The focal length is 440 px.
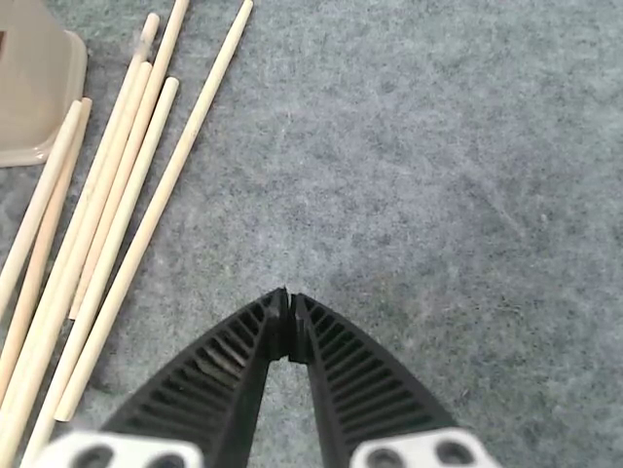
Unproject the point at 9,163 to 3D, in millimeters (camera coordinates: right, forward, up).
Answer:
(-135, 189, 31)

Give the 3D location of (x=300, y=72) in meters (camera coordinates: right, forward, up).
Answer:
(-0.010, 0.200, 0.073)

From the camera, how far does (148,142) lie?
0.19 metres

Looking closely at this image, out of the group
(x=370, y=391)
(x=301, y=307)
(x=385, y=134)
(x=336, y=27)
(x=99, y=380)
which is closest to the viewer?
(x=370, y=391)

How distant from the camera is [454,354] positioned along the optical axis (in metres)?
0.15

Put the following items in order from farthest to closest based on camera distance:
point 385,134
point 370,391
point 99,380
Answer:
point 385,134 > point 99,380 > point 370,391

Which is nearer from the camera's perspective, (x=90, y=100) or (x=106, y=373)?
(x=106, y=373)

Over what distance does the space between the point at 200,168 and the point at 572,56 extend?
0.557 feet

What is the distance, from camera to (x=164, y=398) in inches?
3.50

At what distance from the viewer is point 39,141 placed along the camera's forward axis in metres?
0.19

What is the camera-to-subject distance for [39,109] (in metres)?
0.18

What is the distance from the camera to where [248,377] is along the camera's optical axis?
0.319ft

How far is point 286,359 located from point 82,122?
0.14 meters

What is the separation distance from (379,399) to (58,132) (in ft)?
0.58

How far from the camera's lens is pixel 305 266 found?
171 mm

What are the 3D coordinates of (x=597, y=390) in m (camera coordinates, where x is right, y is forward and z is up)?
(0.093, 0.148, -0.053)

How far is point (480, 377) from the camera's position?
0.15 metres

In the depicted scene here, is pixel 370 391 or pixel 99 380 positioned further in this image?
pixel 99 380

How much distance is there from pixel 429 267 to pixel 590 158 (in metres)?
0.08

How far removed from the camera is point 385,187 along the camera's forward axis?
0.586ft

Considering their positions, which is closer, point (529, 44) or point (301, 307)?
point (301, 307)

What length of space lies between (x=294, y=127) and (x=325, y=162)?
0.02m

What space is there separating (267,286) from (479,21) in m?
0.15
